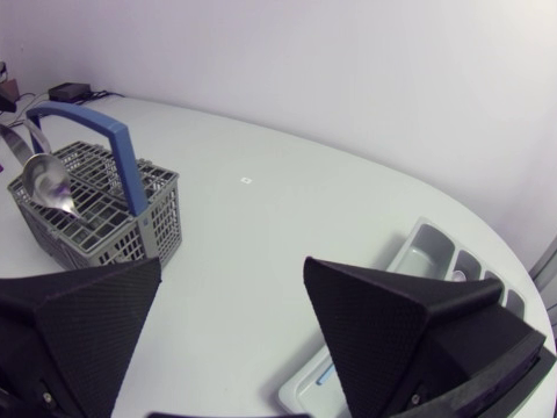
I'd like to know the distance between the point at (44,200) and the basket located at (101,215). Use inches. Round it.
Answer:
3 inches
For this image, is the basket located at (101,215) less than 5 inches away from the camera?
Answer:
nope
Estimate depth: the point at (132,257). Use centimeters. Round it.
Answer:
25 centimeters
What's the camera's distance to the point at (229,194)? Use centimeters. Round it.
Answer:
47 centimeters
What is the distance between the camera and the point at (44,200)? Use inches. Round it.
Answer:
6 inches
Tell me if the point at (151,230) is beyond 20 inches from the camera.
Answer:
nope
